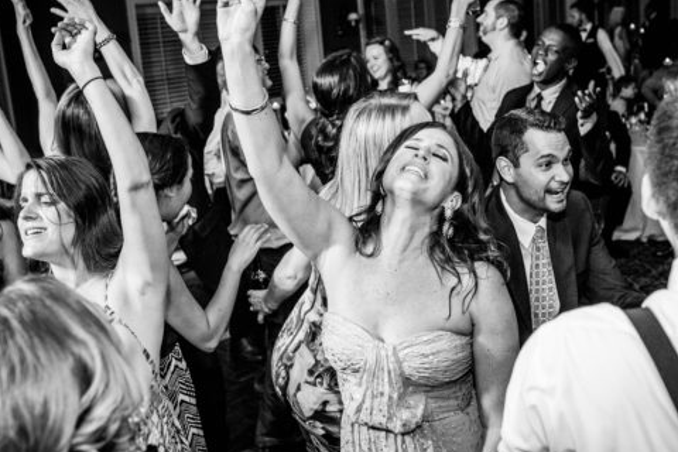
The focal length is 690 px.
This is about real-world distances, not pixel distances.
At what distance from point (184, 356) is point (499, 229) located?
1065 millimetres

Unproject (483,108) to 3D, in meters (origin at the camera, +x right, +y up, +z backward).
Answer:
(0.76, 0.62, -3.63)

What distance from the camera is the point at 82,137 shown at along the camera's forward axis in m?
2.13

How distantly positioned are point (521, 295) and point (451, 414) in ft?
1.84

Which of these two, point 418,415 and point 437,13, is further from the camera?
point 437,13

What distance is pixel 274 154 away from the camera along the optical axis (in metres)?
1.53

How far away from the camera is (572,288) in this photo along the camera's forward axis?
7.10ft

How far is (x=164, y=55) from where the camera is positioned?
22.8 feet

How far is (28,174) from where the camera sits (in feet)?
5.62

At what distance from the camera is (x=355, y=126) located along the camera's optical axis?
2011 millimetres

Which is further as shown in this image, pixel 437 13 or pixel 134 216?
pixel 437 13

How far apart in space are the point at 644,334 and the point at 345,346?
33.4 inches

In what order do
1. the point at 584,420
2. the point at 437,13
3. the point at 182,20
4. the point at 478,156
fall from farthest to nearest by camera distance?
1. the point at 437,13
2. the point at 478,156
3. the point at 182,20
4. the point at 584,420

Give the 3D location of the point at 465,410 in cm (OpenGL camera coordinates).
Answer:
(31, -45, -171)

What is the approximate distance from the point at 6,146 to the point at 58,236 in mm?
1452

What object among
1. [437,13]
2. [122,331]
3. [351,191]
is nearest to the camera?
[122,331]

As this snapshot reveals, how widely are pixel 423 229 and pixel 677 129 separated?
84 centimetres

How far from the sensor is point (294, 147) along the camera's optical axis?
10.6 ft

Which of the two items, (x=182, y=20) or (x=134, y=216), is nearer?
(x=134, y=216)

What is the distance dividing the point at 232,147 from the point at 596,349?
230 centimetres

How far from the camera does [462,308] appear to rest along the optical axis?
1.65m

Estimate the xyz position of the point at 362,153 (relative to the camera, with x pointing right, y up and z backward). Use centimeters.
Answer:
(7, 21, -199)

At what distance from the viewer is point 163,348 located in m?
1.91
